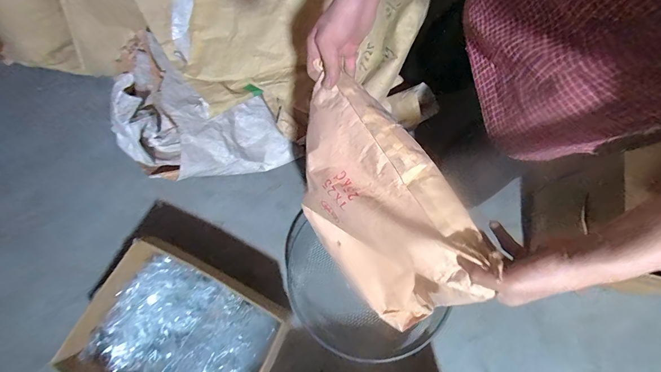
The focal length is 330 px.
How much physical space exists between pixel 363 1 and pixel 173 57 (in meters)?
0.73

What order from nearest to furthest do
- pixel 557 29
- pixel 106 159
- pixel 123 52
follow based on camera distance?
pixel 557 29, pixel 123 52, pixel 106 159

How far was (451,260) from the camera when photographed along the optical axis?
39.7cm

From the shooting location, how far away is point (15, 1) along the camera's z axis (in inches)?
39.62

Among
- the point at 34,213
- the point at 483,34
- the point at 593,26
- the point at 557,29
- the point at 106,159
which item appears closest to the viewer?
the point at 593,26

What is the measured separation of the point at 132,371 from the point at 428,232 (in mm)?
723

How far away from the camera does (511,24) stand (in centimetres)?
50.3

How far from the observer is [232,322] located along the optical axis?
741 mm

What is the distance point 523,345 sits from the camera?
0.86 meters

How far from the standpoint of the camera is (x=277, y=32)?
887mm

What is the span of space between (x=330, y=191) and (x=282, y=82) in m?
0.55

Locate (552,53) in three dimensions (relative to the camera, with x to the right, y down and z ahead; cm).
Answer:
(29.0, -17.3, 43.0)

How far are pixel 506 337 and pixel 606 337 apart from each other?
28.8 cm

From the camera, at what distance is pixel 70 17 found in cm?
97.8

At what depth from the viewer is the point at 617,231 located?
0.32 m

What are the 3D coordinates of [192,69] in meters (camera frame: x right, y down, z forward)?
(-0.370, -0.314, 0.884)

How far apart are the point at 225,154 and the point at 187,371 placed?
51.9 cm

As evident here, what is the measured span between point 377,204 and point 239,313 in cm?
49.7

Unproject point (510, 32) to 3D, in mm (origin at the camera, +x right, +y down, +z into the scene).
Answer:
(276, -235, 504)

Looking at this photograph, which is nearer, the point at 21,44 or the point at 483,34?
the point at 483,34

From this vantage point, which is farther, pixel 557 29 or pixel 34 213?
pixel 34 213

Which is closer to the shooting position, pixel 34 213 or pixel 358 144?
pixel 358 144

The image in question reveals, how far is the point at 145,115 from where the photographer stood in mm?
755
